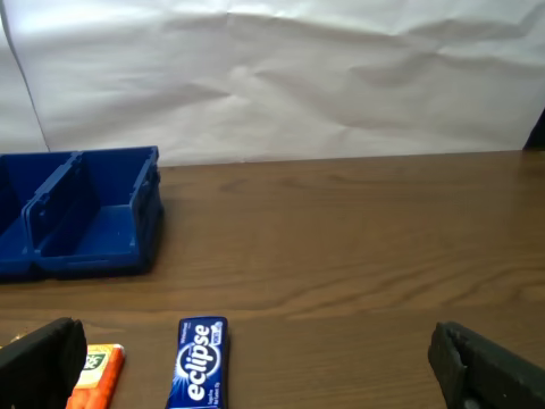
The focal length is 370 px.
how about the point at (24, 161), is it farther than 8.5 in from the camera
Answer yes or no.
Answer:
yes
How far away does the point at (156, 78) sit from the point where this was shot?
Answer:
21.3 in
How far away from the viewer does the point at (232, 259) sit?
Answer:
15.8 in
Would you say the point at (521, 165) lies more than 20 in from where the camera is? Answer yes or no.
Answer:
yes
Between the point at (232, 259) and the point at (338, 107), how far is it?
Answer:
12.9 in
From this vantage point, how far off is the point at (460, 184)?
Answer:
21.9 in
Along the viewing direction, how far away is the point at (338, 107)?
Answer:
23.5 in
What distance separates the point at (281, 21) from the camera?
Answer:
20.6 in
